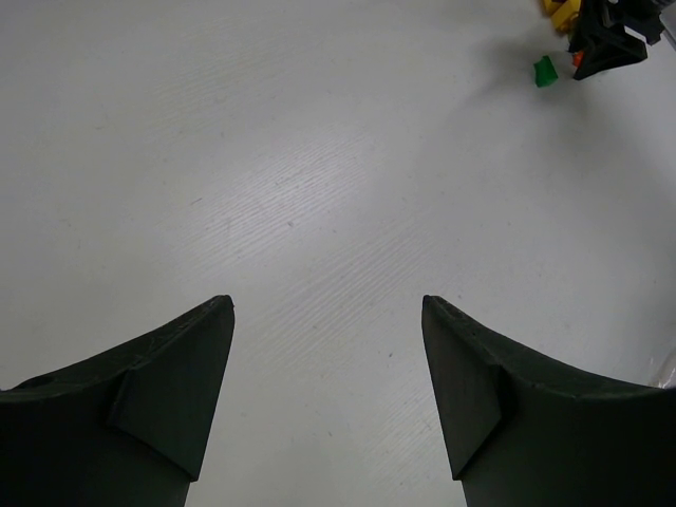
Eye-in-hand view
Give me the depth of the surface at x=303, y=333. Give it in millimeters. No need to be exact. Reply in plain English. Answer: It's 354 mm away.
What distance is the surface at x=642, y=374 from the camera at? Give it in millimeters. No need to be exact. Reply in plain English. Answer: About 452 mm.
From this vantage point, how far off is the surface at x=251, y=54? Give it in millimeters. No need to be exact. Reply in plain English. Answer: About 397 mm.
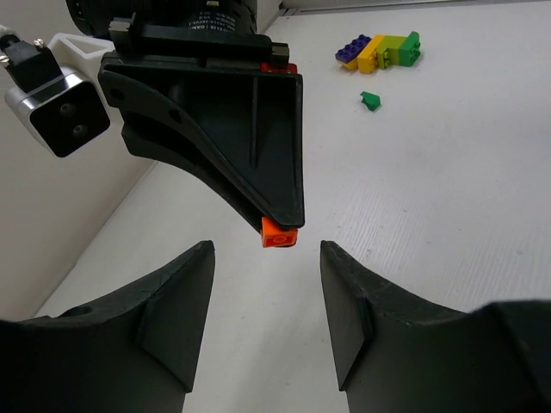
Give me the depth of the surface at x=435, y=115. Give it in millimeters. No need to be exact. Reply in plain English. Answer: It's 479 mm away.
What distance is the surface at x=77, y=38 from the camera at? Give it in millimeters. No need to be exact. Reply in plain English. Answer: About 182 mm.
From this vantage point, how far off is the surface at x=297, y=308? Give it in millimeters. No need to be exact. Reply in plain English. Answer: About 390 mm.
